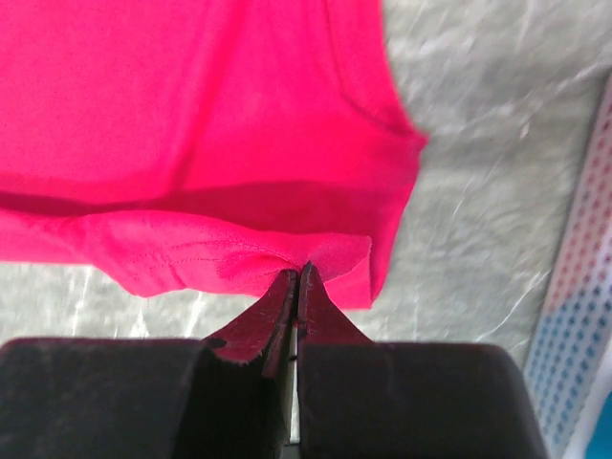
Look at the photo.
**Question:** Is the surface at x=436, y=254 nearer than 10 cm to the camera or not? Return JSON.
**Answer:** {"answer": false}

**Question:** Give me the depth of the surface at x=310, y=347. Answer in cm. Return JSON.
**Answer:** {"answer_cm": 3.4}

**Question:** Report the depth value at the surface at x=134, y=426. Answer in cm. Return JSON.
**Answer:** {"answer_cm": 2.9}

